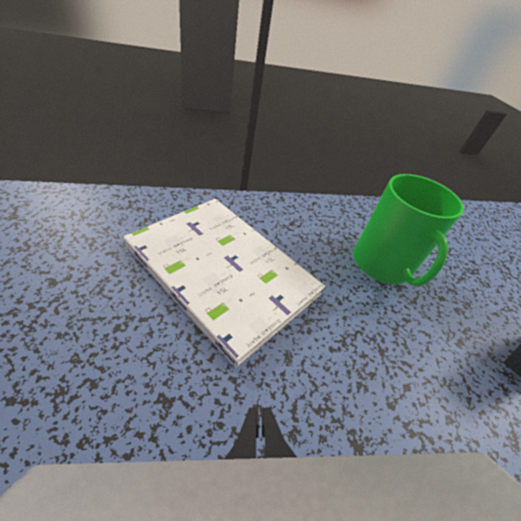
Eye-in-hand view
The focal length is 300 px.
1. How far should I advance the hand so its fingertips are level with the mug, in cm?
20.4
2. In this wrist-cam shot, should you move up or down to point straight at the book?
up
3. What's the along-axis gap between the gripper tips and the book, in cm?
21.1
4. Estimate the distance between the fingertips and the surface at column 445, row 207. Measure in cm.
35.8
